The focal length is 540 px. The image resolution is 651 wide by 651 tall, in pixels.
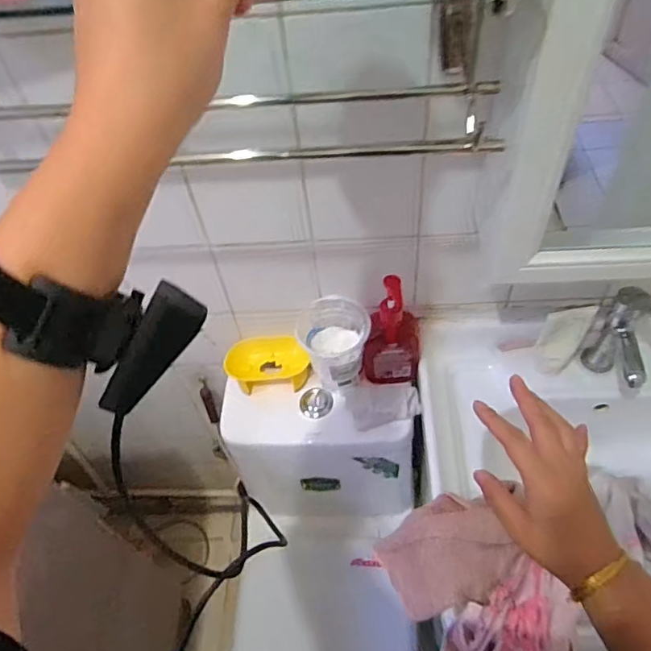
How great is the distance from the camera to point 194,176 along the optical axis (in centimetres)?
72.3

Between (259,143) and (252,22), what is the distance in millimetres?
140

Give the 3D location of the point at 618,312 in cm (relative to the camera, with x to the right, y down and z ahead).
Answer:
(44.2, -2.0, 80.7)

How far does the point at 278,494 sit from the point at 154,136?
37.87 inches

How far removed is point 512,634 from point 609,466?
41.2cm

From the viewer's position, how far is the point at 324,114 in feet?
2.109

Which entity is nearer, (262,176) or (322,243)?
(262,176)

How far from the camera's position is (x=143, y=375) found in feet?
0.912

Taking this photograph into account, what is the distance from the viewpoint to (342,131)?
65.8cm

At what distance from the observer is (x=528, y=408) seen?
1.561ft

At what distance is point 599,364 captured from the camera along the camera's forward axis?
2.981 feet

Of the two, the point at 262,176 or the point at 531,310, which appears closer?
the point at 262,176

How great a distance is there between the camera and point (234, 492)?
1.549 meters

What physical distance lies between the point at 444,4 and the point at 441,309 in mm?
482

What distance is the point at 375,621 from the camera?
1.006m

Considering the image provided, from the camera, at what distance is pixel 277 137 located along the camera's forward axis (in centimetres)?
66.8

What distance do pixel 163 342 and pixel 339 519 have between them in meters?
0.892

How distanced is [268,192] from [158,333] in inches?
19.95

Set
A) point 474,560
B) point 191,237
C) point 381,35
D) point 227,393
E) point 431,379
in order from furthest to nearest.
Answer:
point 227,393
point 431,379
point 191,237
point 474,560
point 381,35

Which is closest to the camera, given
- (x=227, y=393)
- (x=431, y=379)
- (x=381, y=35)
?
(x=381, y=35)

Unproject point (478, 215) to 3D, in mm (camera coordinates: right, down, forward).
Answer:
(208, -149, 730)

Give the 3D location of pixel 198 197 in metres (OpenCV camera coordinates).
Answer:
(-0.175, -0.175, 0.747)

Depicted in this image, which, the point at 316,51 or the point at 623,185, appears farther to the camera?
the point at 623,185
